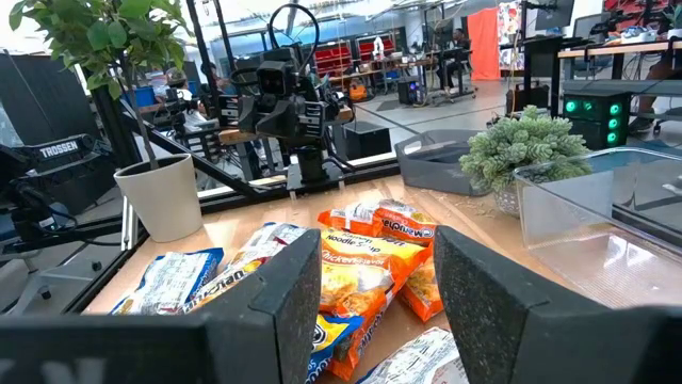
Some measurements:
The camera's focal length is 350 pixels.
[request] Current distance from fingertips to the orange-yellow packet at (368,262) (mm)?
[reply] 214 millimeters.
